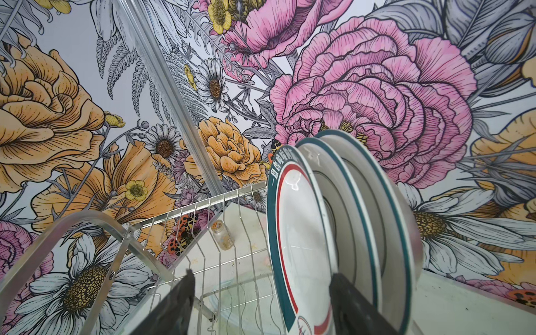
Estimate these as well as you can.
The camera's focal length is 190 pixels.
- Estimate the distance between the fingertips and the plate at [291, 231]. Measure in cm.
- Roughly 11.9 cm
